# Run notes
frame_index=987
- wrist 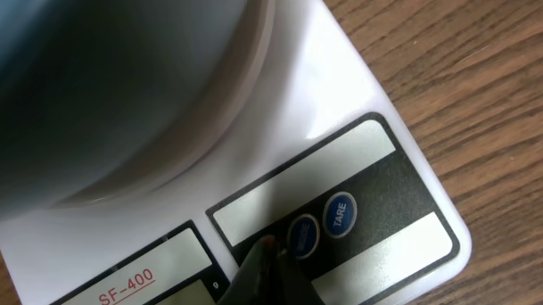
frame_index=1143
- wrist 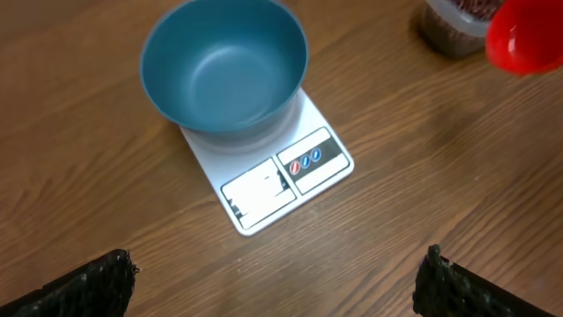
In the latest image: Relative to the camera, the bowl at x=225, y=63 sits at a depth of 36.0 cm.
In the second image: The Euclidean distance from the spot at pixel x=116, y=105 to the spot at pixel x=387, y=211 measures 37.0 cm.
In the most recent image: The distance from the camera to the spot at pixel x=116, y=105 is 39.8 cm.
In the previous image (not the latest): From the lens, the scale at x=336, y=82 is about 9.7 cm away.
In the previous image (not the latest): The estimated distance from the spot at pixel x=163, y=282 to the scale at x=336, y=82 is 9.1 cm.
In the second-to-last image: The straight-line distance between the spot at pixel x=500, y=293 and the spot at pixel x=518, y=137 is 5.8 cm.
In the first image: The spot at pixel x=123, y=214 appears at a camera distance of 10.3 cm.
